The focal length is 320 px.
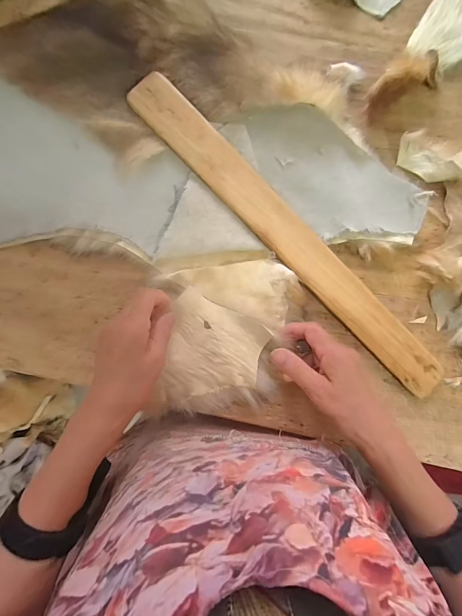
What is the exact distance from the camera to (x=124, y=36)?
358 mm

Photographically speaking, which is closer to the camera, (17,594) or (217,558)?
(217,558)

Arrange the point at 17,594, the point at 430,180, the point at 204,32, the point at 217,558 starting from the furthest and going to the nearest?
the point at 430,180 > the point at 204,32 > the point at 17,594 > the point at 217,558

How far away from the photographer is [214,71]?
364 mm

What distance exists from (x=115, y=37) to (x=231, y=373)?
1.316 feet

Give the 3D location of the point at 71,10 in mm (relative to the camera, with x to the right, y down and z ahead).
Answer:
(-174, -325, 350)

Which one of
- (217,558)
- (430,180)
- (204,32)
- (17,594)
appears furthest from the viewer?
(430,180)

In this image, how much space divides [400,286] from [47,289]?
0.429 metres

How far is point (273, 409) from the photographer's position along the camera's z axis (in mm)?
386

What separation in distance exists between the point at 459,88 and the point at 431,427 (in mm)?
434

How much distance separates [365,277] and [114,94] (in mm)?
372

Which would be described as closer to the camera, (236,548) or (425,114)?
(236,548)

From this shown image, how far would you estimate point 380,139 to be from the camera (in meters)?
0.410

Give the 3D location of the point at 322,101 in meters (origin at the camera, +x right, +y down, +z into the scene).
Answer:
(0.103, -0.233, 0.360)

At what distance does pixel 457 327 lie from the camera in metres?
0.391

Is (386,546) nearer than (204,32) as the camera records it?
Yes

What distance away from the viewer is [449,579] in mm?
253

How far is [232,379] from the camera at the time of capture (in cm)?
37.0

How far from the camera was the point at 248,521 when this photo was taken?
0.207 m

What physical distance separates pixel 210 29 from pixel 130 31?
90 mm

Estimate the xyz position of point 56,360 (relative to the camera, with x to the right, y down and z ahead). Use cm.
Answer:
(-20.2, 6.1, 37.0)

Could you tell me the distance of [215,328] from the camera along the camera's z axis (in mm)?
374

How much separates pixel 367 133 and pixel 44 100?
389 millimetres
